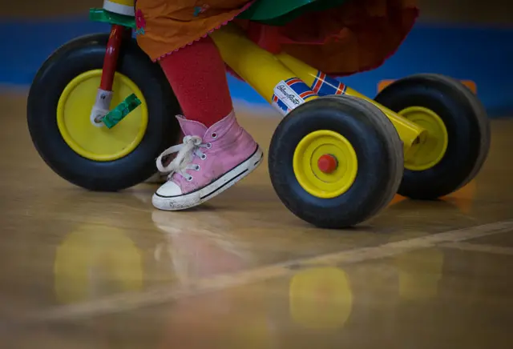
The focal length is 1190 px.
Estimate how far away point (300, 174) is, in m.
1.431
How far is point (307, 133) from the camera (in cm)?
142.2
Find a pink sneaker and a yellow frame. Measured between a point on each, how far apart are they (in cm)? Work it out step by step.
Pink sneaker: pixel (206, 163), depth ≈ 152.4 cm
Yellow frame: pixel (288, 69), depth ≈ 157.3 cm
Gap across the image ≈ 16.4 cm
Depth gap = 157.3 - 152.4 = 4.9 cm
Straight-line distance = √(gap across the image² + depth gap²) = √(16.4² + 4.9²) = 17.1 cm
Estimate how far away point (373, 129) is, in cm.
138.3
